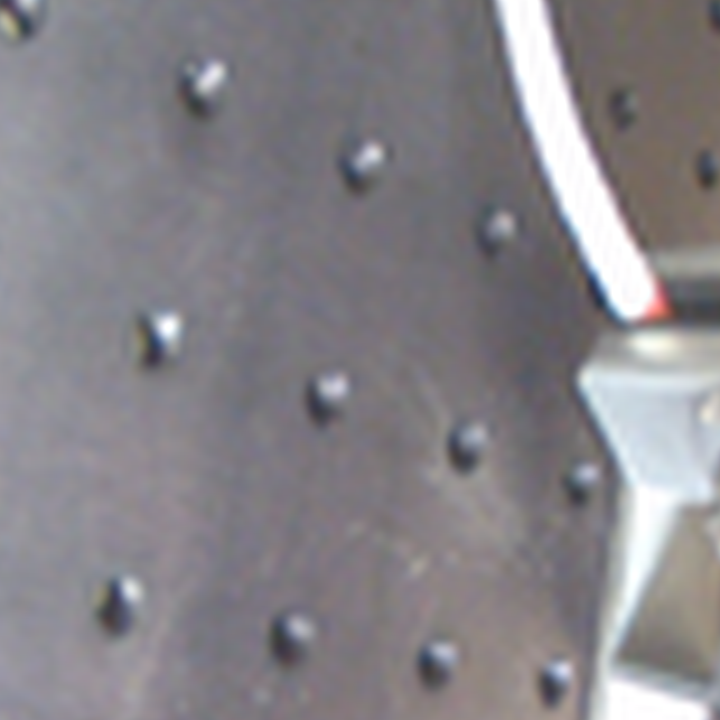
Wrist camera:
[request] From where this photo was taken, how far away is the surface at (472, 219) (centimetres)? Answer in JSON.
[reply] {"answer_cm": 14.5}
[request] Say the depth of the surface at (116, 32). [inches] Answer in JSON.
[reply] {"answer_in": 4.6}
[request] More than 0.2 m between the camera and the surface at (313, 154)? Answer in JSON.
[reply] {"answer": false}
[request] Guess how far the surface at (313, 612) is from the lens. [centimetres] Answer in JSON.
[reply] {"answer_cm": 13.0}
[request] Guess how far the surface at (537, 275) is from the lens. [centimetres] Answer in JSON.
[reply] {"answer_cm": 15.2}
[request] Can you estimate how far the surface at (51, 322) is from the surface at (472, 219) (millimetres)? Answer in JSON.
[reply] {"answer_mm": 63}
